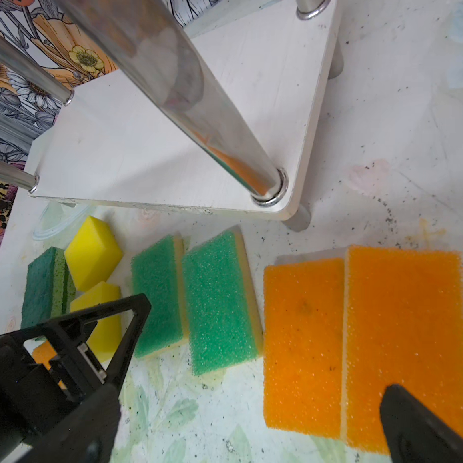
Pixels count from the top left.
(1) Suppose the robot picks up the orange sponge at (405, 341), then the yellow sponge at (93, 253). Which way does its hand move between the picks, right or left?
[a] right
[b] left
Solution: [b] left
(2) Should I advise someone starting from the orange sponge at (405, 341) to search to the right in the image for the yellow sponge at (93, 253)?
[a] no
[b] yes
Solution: [a] no
